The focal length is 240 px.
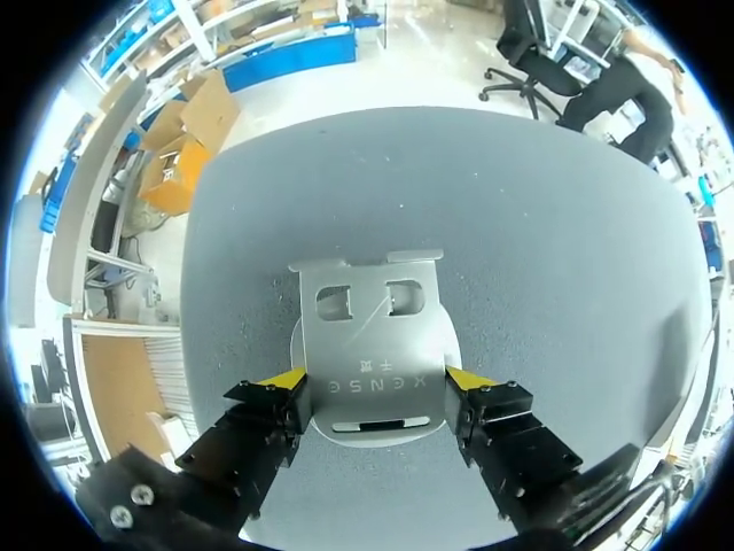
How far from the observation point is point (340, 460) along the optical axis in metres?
0.136

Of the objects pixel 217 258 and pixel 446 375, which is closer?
pixel 446 375

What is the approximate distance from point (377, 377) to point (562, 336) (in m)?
0.154

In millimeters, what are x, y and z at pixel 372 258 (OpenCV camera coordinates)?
(-4, -17, 159)

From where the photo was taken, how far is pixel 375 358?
0.102 meters

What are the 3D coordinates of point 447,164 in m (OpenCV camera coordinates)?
(0.056, -0.096, 0.173)

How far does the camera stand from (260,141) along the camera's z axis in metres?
0.181

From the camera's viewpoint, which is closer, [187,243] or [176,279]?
[187,243]

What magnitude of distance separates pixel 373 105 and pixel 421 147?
127.1 centimetres

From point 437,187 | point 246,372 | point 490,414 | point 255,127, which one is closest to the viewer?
point 490,414

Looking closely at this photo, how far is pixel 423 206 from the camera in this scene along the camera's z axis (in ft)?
0.545

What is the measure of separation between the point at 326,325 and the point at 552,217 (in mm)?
200

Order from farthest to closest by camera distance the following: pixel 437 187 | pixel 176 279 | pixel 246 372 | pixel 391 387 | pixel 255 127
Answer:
pixel 255 127 → pixel 176 279 → pixel 437 187 → pixel 246 372 → pixel 391 387

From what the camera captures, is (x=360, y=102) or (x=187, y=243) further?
(x=360, y=102)

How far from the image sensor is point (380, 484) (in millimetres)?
131

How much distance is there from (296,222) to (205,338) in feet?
0.379

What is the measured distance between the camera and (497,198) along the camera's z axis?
168 millimetres

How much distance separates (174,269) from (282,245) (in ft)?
4.145

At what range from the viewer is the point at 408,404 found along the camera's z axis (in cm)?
9.9

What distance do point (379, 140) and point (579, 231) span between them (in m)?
0.201

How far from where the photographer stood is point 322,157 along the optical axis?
175 millimetres

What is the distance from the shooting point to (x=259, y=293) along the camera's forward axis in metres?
0.156

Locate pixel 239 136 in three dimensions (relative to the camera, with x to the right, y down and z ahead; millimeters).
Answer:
(-838, -893, 1078)
